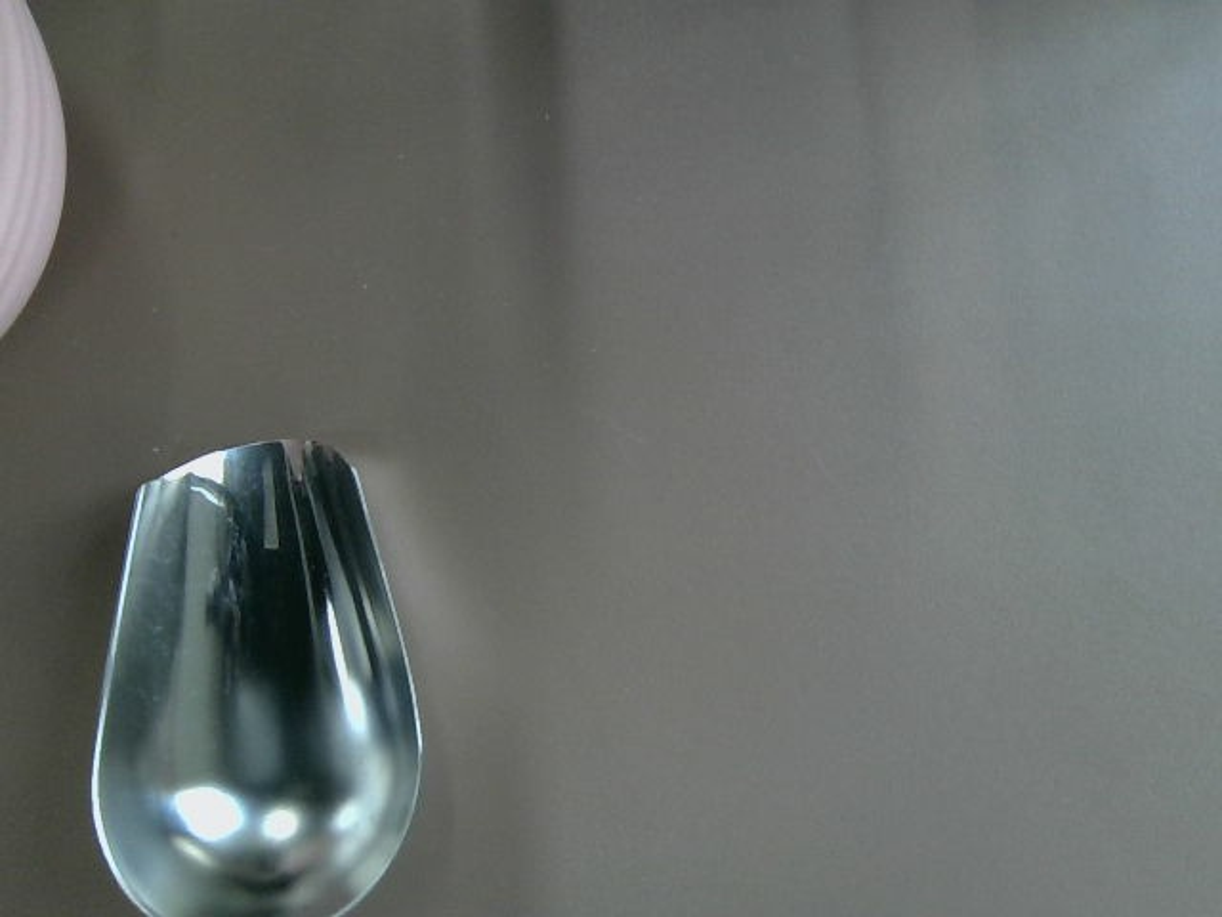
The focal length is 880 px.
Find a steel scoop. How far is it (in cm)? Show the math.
Location: (256, 755)
Edge pixels: (105, 679), (409, 679)
Apparent size = 409 - 105 = 304 px
Physical size ~ 8.9 cm
Depth = focal length * physical size / apparent size = 880 * 8.9 / 304 = 25.8 cm
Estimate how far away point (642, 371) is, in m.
0.292
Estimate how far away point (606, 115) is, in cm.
29.3
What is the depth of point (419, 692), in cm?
29.4
